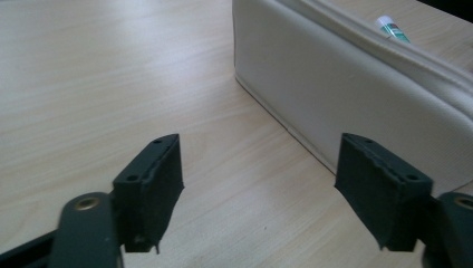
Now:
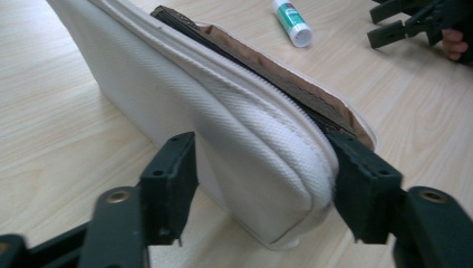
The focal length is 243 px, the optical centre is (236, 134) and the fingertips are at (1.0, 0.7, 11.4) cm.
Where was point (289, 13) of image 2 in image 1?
[394, 33]
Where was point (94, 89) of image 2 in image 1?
[230, 81]
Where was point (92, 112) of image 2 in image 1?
[233, 97]
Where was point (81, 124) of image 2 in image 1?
[227, 106]
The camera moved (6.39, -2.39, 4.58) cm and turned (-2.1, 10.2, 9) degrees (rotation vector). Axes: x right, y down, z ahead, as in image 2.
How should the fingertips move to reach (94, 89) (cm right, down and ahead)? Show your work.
In image 1: (230, 81)
Lens distortion: small
Corrected for the turn = (230, 81) rotated by (2.1, -10.2, -9) degrees = (177, 75)
Parallax in x = 177 - 94 = 83 px
Pixels from centre = 177 - 236 = -59 px
Depth = (focal length × move right - pixels from centre × move ahead) / parallax = (243 × 6.39 - (-59) × 4.58) / 83 = (1552.77 - (-270.22)) / 83 = 1822.99 / 83 = 22.0 cm
Right of the camera ≈ -13.1 cm
Down from the camera ≈ -4.0 cm
From the fingertips = (right, down, depth) - fingertips = (-13.1, -4.0, 22.0) - (1.0, 0.7, 11.4) = (-14.1, -4.7, 10.6) cm
Is that point where the fingertips would close? no
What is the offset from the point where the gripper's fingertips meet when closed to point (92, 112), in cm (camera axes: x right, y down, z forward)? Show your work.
In image 1: (233, 97)
Lens distortion: small
Corrected for the turn = (233, 97) rotated by (2.1, -10.2, -9) degrees = (183, 91)
Parallax in x = 183 - 92 = 91 px
Pixels from centre = 183 - 236 = -53 px
Depth = (focal length × move right - pixels from centre × move ahead) / parallax = (243 × 6.39 - (-53) × 4.58) / 91 = (1552.77 - (-242.74)) / 91 = 1795.51 / 91 = 19.7 cm
Right of the camera = (x - centre x) × depth / focal length = (92 - 236) × 19.7 / 243 = -11.7 cm
Down from the camera = (y - centre y) × depth / focal length = (112 - 134) × 19.7 / 243 = -1.8 cm
From the fingertips = (right, down, depth) - fingertips = (-11.7, -1.8, 19.7) - (1.0, 0.7, 11.4) = (-12.7, -2.5, 8.3) cm
Is that point where the fingertips would close? no
